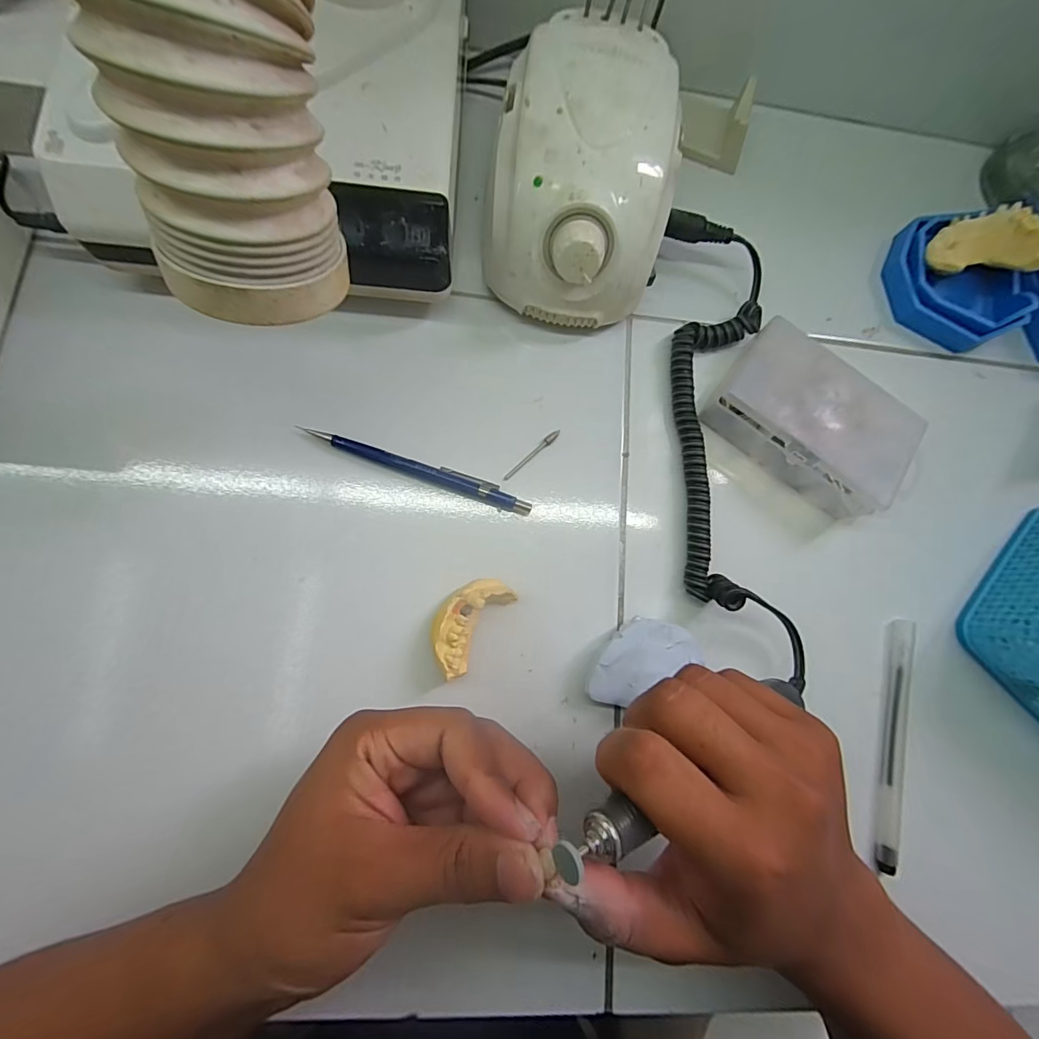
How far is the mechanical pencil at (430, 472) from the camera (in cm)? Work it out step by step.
Edge pixels: (302, 427), (531, 509)
True size parallel to the image plane ≈ 14.3 cm
Apparent size = √((531 - 302)² + (509 - 427)²) = 243 px
Focal length ≈ 460 px
Depth = focal length × true size / apparent size = 460 × 14.3 / 243 = 27.1 cm
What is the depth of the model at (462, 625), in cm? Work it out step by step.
Edge pixels: (507, 586), (444, 678)
True size parallel to the image plane ≈ 6.2 cm
Apparent size = √((507 - 444)² + (678 - 586)²) = 112 px
Depth = focal length × true size / apparent size = 460 × 6.2 / 112 = 25.5 cm
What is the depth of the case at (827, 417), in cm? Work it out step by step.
Edge pixels: (733, 361), (901, 484)
True size parallel to the image plane ≈ 13.0 cm
Apparent size = √((901 - 733)² + (484 - 361)²) = 208 px
Depth = focal length × true size / apparent size = 460 × 13.0 / 208 = 28.8 cm
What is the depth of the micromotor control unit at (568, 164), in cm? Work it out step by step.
Edge pixels: (615, 0), (557, 326)
True size parallel to the image plane ≈ 19.3 cm
Apparent size = √((615 - 557)² + (326 - 0)²) = 331 px
Depth = focal length × true size / apparent size = 460 × 19.3 / 331 = 26.8 cm
